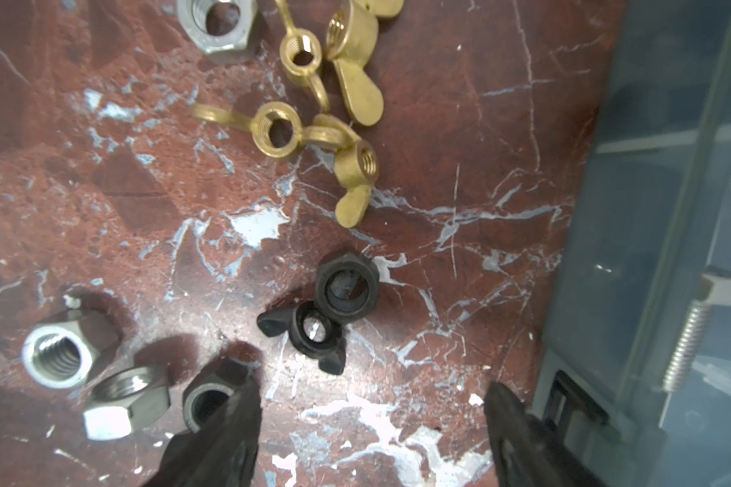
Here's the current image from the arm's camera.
Suppose a pointer is wrongly resting on the silver nut at x=65, y=368 instead of the black nut at x=346, y=273. To fix it, should it slide right or left in the picture?
Right.
Treating the picture as a map oriented with south at the top, which is further south: the black nut at x=346, y=273 or the silver nut at x=65, y=368?
The black nut.
If a robot asked for the leftmost of the black nut at x=346, y=273 and the silver nut at x=65, y=368 picked the black nut at x=346, y=273, did it make a mistake?
Yes.
